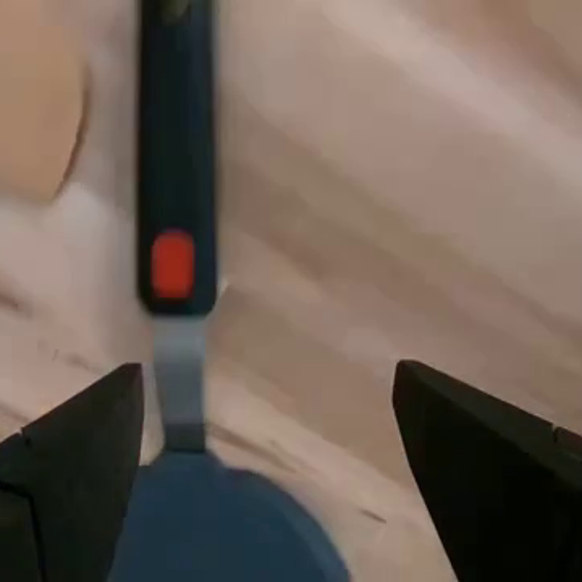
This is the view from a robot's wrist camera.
In the gripper's own frame, what is the left/right and up/down move toward the black handle seen at (177, 259), in cm?
Lining the jaws up with the black handle seen at (177, 259) requires a translation of 2.7 cm left and 0.8 cm up.
Please report the distance between the lens and the black handle seen at (177, 259). Measure in cm.
The camera sees the black handle seen at (177, 259) at a depth of 16.3 cm.
